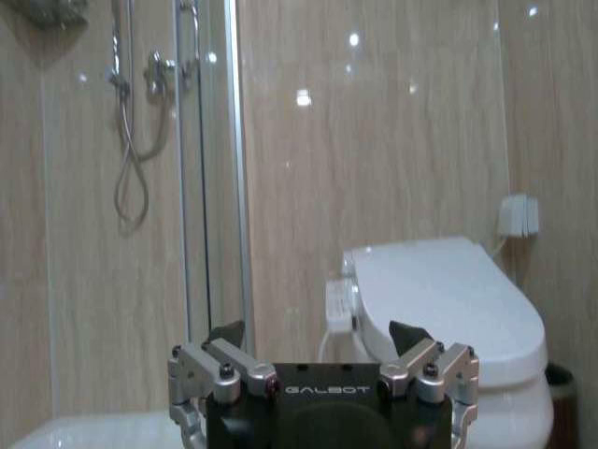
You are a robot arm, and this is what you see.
distance camera the spot at pixel (35,376)
A: 118 centimeters
B: 196 centimeters
C: 326 centimeters
A
At what distance from the camera does the spot at pixel (402,176) appear?
A: 49 centimeters
B: 77 centimeters
C: 121 centimeters
C
camera to the spot at pixel (238,239) distance pls
A: 183 centimeters
B: 122 centimeters
B
How far off is the spot at pixel (232,152) from whoever took this picture?
A: 122 centimeters
B: 25 centimeters
C: 12 centimeters
D: 56 centimeters
A
